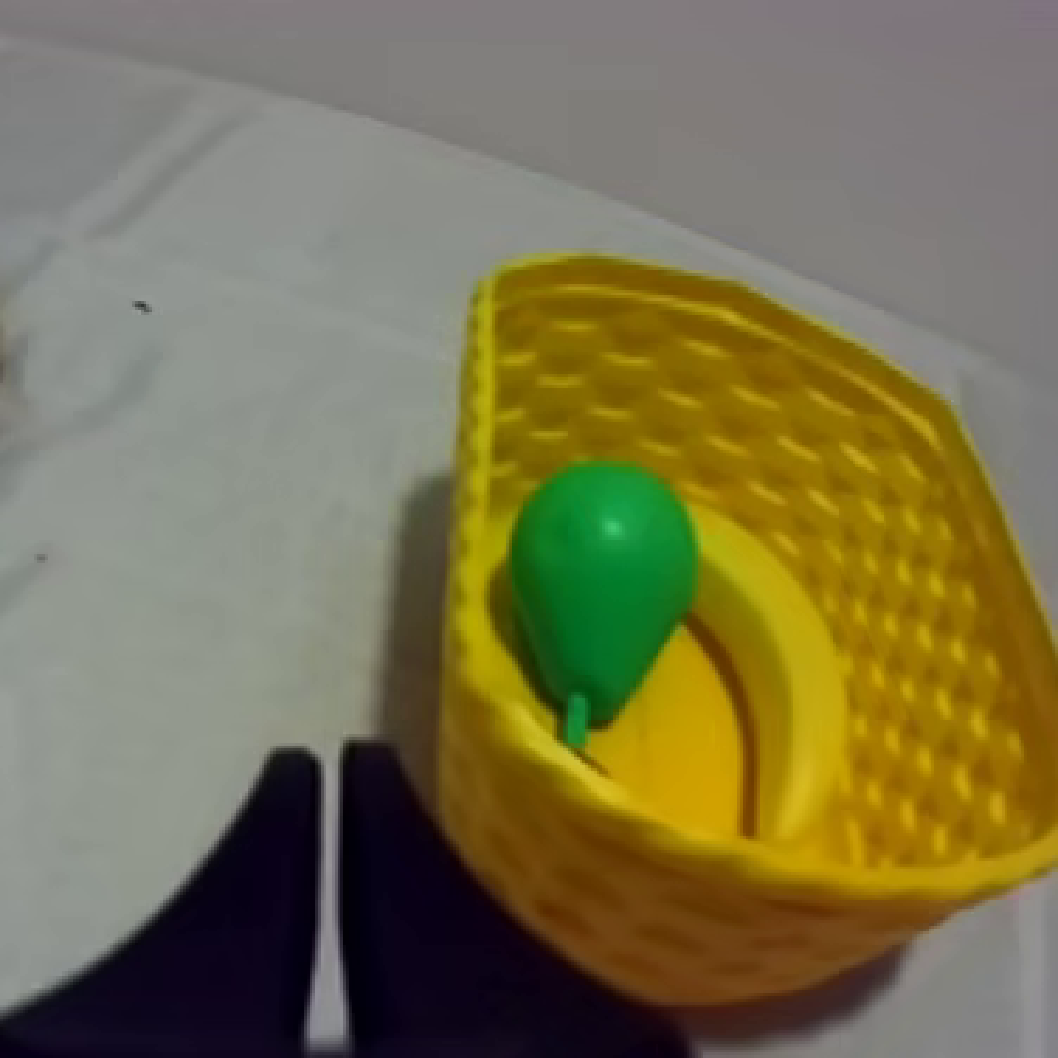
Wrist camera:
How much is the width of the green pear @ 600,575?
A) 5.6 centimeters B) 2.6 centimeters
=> A
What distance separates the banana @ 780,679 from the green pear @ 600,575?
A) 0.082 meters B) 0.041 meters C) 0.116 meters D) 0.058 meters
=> A
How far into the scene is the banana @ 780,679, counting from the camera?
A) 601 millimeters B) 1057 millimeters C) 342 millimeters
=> C
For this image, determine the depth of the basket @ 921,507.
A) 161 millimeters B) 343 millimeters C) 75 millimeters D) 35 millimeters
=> B
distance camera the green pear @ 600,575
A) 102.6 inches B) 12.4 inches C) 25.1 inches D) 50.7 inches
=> B
